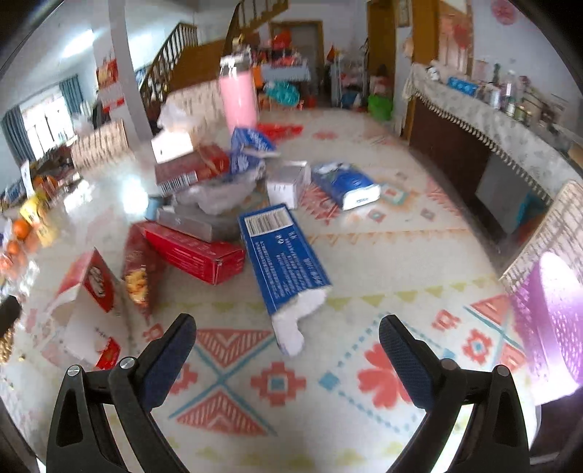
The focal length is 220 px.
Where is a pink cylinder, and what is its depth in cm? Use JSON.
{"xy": [237, 87], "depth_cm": 34.3}
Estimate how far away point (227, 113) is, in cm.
39.1
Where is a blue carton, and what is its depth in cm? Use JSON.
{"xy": [294, 283], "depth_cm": 14.6}
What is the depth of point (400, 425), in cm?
10.1
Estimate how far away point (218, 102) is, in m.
0.748
